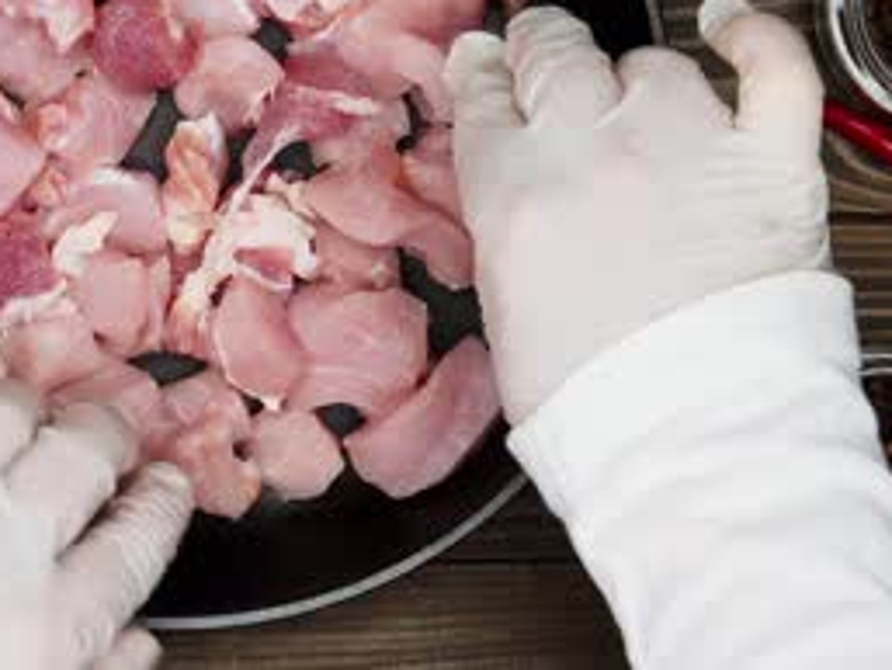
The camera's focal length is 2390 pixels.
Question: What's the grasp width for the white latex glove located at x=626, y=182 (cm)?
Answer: 9.7 cm

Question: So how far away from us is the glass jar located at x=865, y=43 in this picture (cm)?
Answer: 65.9 cm

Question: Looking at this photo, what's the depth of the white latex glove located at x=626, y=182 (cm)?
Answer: 59.4 cm

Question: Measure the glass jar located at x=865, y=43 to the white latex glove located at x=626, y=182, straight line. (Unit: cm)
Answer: 10.7 cm

